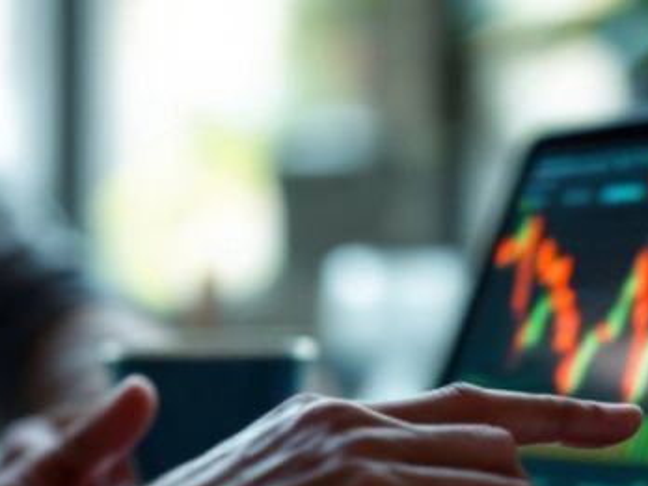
1. What depth does the camera see the dark mug at, in mm? Reply in plain English.
Its depth is about 1151 millimeters.
